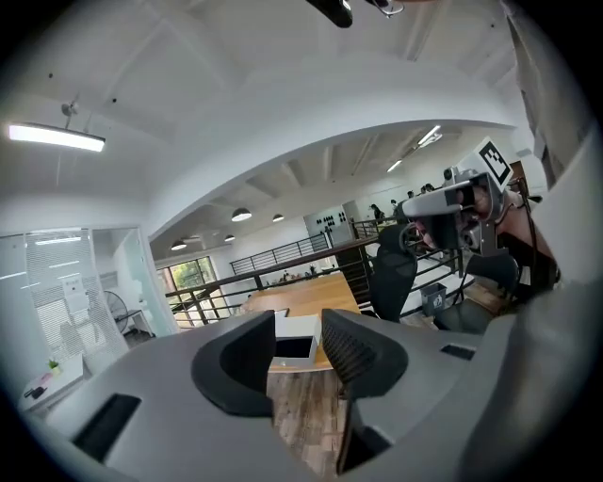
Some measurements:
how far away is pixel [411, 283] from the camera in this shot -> About 0.63 meters.
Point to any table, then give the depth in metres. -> [301, 297], 1.07 meters
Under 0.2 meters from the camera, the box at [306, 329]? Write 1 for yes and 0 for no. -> 0
